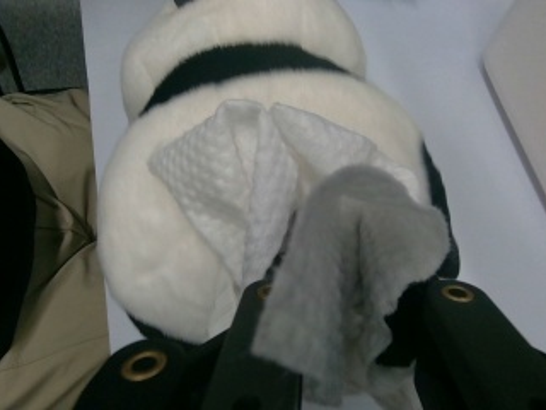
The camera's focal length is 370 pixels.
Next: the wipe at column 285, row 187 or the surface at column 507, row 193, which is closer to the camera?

The wipe at column 285, row 187

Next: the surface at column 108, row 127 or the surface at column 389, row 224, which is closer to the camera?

The surface at column 389, row 224

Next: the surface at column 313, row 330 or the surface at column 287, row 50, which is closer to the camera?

The surface at column 313, row 330

